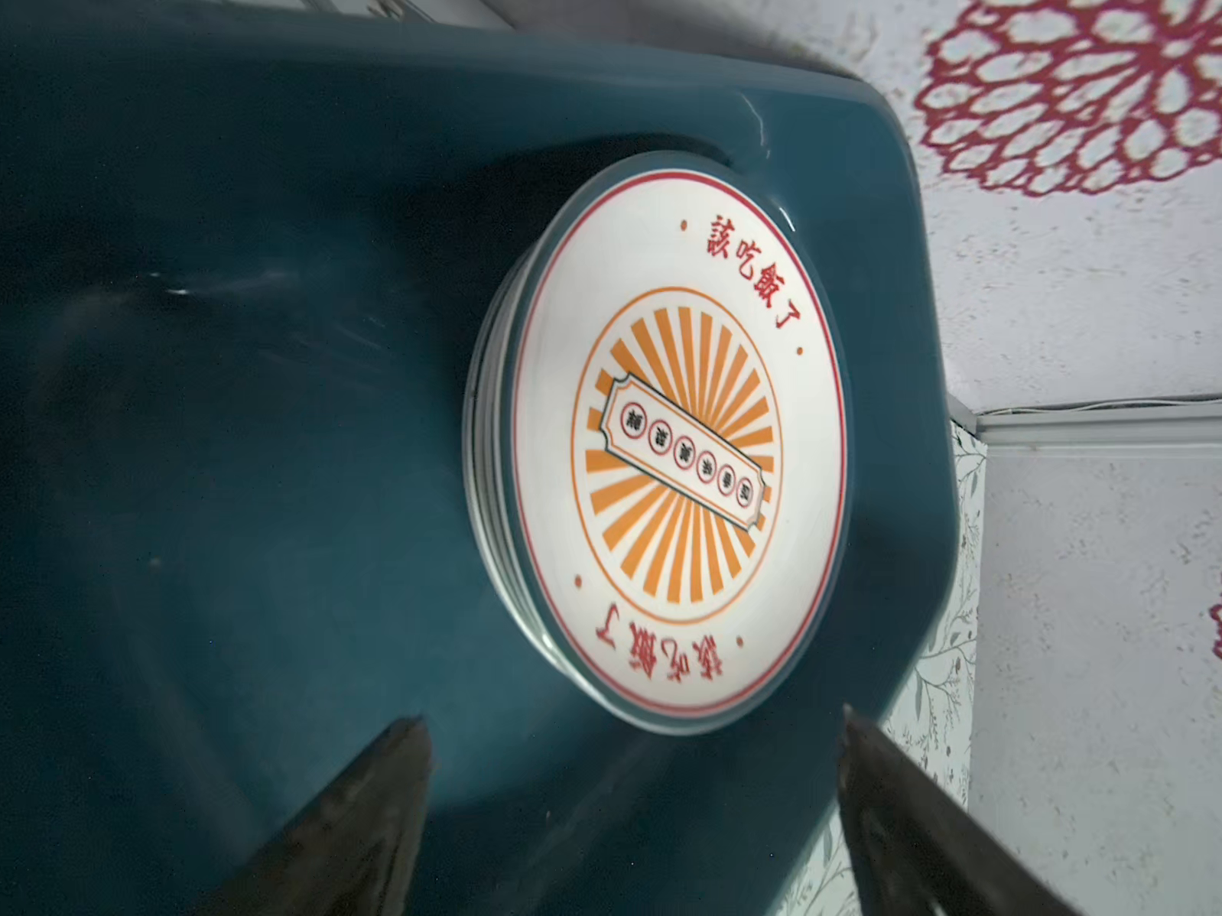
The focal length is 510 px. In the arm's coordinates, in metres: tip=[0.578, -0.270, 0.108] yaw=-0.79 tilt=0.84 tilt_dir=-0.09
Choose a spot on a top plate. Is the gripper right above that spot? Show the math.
Top plate: pixel (677, 423)
Going straight down, the gripper lands at: (432, 630)
Error right in the picture ≈ 0.072 m
Error up in the picture ≈ 0.064 m
Picture right, in the arm's axes = (cos(yaw), sin(yaw)) = (cos(-0.79), sin(-0.79)) = (0.704, -0.710)
Picture up, in the arm's axes = (-sin(yaw), cos(yaw)) = (0.710, 0.704)
Move = error right · picture right + error up · picture up = 0.072 · (0.704, -0.710) + 0.064 · (0.710, 0.704) = (0.096, -0.006) m
Target = tip + move = (0.578, -0.270) + (0.096, -0.006) = (0.674, -0.276) m
Distance to move = √(0.096² + (-0.006)²) = 0.096 m
Lined up (within 0.02 m)? 0.096 ≥ 0.02, so no
